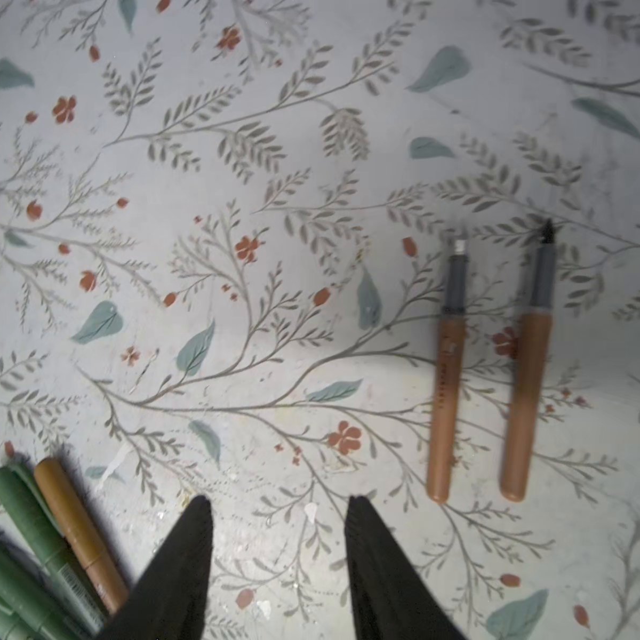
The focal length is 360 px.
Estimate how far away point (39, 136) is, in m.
0.222
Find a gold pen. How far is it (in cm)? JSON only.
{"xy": [71, 514], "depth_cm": 19.3}
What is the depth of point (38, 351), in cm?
21.4
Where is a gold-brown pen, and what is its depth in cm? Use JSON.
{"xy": [536, 321], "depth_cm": 16.2}
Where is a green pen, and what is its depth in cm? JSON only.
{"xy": [10, 481], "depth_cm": 20.0}
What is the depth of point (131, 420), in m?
0.202
